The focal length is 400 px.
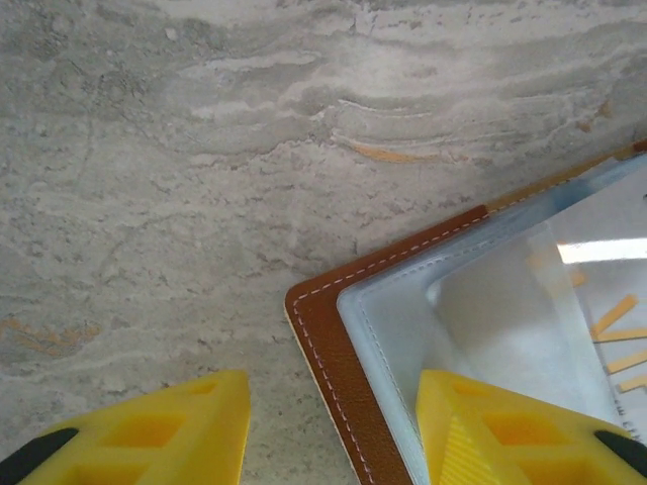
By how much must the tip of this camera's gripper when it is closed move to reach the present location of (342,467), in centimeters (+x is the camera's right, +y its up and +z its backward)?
(0.2, -2.5, -1.2)

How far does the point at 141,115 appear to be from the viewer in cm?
9.4

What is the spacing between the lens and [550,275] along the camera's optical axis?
10.1cm

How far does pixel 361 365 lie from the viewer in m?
0.101

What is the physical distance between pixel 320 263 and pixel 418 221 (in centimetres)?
2.8

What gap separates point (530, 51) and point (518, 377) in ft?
0.285

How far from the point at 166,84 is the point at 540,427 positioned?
0.348ft

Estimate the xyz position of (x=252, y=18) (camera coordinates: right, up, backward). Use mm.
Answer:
(-19, 55, -96)

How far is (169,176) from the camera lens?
0.095 meters

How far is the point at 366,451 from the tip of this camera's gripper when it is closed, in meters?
0.024

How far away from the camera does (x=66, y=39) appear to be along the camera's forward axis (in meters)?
0.091

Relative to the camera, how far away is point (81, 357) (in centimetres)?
9.5

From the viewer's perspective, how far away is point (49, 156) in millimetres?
92

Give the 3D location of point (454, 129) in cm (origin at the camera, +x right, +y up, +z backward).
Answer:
(3.3, 3.0, -10.4)

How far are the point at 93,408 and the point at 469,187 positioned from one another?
11.0 cm

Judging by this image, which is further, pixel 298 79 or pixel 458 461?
pixel 298 79

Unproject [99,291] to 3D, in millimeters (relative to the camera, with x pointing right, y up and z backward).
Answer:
(-55, -12, -95)

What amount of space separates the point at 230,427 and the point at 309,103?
76 mm

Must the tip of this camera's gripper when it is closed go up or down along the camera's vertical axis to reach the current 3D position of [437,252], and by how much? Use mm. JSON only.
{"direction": "up", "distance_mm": 33}

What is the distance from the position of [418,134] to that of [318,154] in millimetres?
26

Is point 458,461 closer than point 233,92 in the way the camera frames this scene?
Yes

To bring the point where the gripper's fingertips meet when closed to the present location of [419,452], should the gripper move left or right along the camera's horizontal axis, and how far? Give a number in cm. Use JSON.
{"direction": "right", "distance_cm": 2.2}

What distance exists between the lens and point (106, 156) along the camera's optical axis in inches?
3.68

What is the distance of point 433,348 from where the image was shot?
0.100 metres
